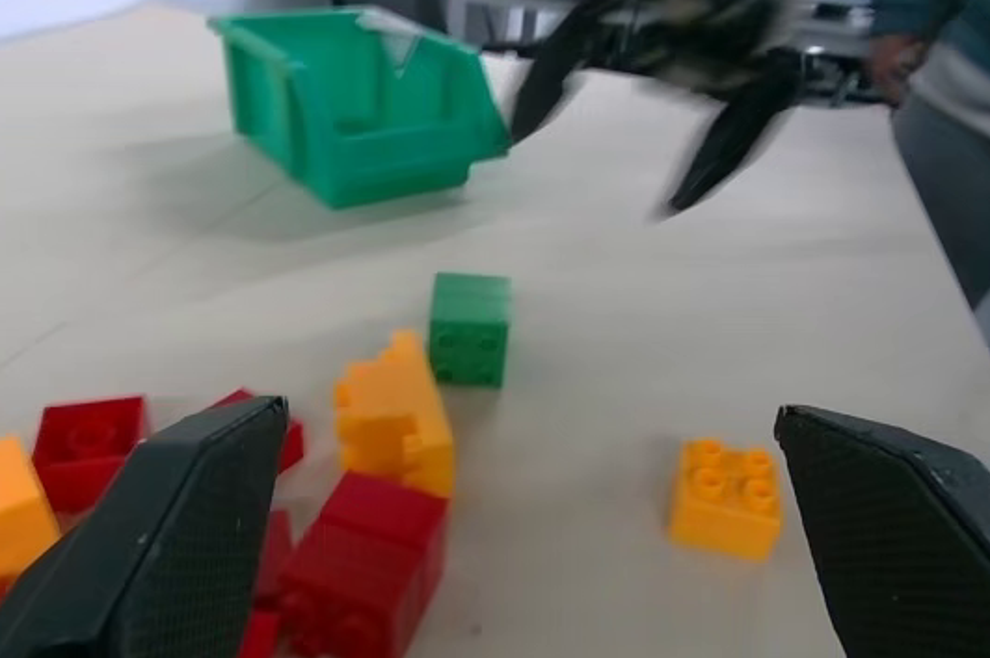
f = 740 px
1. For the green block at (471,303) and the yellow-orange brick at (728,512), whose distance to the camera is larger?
That would be the green block.
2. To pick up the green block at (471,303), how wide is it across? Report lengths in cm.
Somewhere near 2.9 cm.
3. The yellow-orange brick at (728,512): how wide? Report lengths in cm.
3.2 cm or so.
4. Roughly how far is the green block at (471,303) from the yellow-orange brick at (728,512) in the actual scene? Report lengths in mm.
About 125 mm, straight-line.
